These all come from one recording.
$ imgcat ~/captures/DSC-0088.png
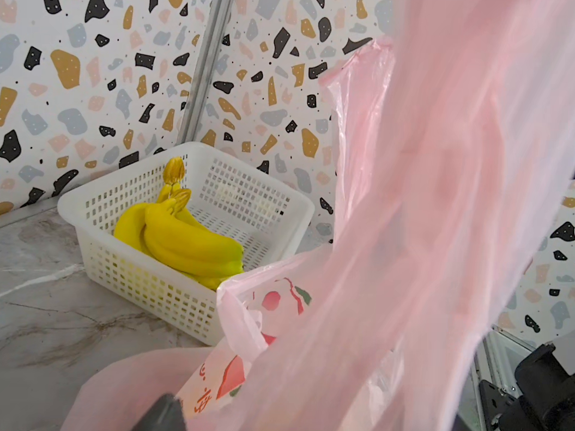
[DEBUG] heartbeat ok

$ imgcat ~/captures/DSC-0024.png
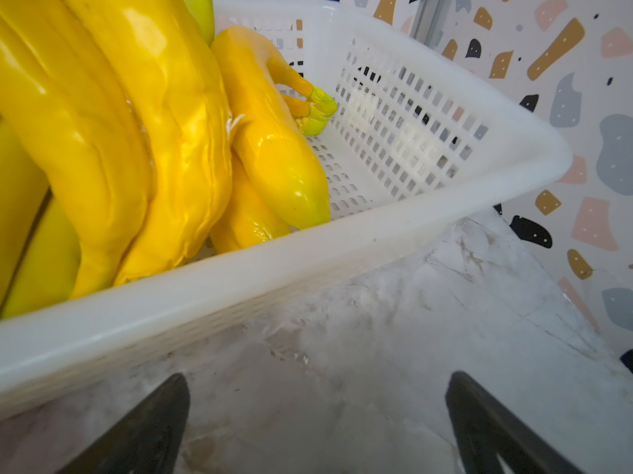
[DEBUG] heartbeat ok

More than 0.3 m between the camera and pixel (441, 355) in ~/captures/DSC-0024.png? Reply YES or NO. NO
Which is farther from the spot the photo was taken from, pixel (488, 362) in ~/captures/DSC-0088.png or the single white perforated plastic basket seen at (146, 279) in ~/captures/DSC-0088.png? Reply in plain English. From the camera's viewpoint, the farther of pixel (488, 362) in ~/captures/DSC-0088.png and the single white perforated plastic basket seen at (146, 279) in ~/captures/DSC-0088.png is pixel (488, 362) in ~/captures/DSC-0088.png.
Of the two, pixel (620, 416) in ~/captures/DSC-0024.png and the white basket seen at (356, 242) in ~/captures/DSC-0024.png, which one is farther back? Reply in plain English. Measured from the camera, the farther of pixel (620, 416) in ~/captures/DSC-0024.png and the white basket seen at (356, 242) in ~/captures/DSC-0024.png is pixel (620, 416) in ~/captures/DSC-0024.png.
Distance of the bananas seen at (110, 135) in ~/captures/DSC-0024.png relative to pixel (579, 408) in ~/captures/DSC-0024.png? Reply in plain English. In the real scene, pixel (579, 408) in ~/captures/DSC-0024.png and the bananas seen at (110, 135) in ~/captures/DSC-0024.png are separated by 0.26 m, point to point.
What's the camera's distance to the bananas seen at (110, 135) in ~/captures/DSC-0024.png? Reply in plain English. Looking through the camera, the bananas seen at (110, 135) in ~/captures/DSC-0024.png is about 0.09 m away.
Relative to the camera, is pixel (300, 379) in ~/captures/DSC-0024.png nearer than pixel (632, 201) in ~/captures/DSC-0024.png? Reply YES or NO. YES
